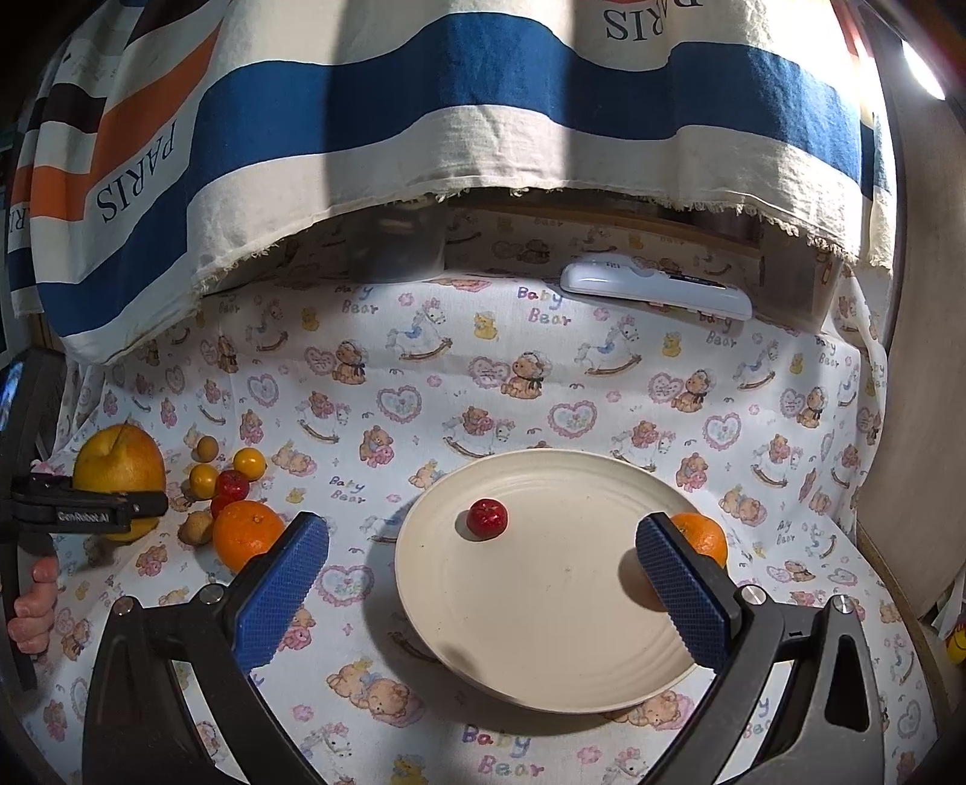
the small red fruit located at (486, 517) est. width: 3 centimetres
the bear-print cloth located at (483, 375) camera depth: 27 centimetres
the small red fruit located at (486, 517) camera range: 22 centimetres
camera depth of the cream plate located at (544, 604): 18 centimetres
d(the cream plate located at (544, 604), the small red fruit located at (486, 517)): 7 centimetres
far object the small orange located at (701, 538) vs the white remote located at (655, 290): the white remote
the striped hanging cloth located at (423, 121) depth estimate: 15 centimetres
